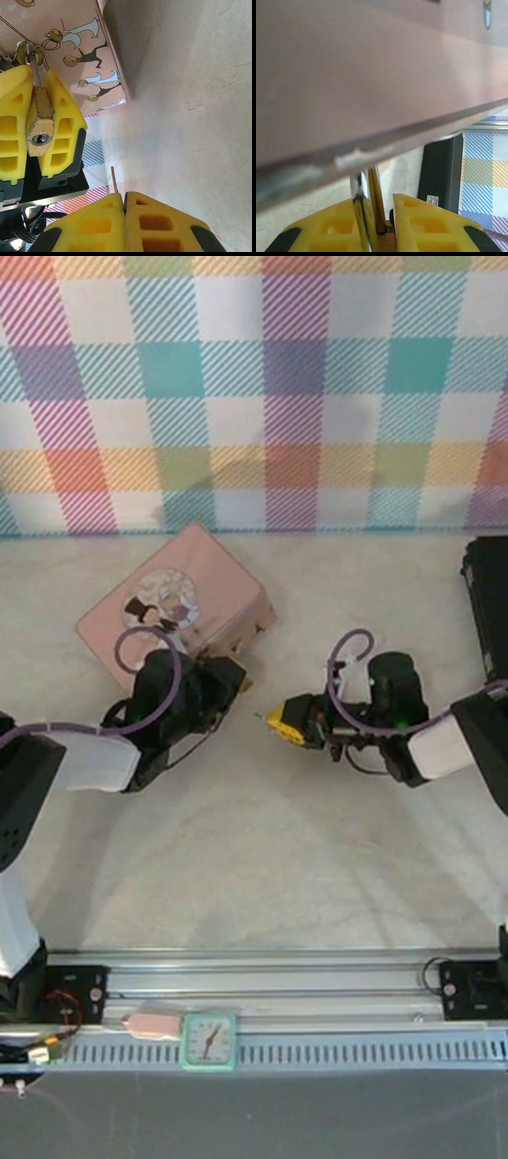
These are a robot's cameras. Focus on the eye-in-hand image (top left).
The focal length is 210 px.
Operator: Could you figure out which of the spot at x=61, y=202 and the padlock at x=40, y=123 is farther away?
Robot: It's the spot at x=61, y=202.
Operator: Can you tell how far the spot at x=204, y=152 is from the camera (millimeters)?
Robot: Estimated at 126 millimeters.
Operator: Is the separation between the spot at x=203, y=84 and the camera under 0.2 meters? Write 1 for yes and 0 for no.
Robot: 1
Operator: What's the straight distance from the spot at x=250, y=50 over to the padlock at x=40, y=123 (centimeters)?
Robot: I get 9.8 centimeters.
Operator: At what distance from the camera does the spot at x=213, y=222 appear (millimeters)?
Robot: Estimated at 129 millimeters.
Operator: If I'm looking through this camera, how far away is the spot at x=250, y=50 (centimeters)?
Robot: The camera is 8.3 centimeters from the spot at x=250, y=50.
